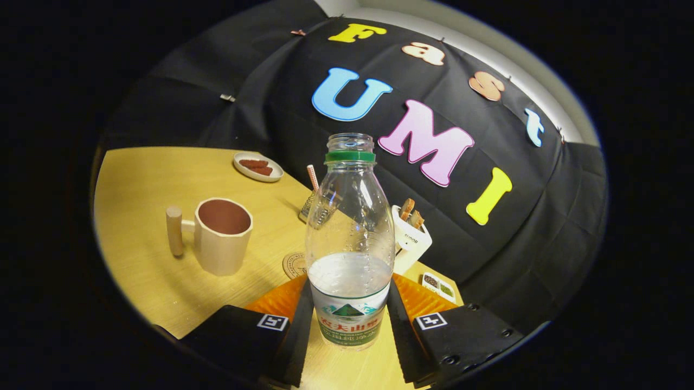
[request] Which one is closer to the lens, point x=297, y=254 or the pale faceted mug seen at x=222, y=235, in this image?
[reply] The pale faceted mug seen at x=222, y=235 is closer.
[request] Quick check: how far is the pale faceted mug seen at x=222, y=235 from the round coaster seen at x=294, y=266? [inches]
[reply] It comes to 6.3 in.
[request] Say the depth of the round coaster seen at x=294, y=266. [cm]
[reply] Approximately 27.9 cm.
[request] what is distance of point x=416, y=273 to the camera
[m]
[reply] I'd say 0.521 m.
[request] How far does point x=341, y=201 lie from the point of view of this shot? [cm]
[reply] It's roughly 9.3 cm from the lens.
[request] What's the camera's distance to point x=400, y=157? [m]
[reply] About 0.674 m from the camera.
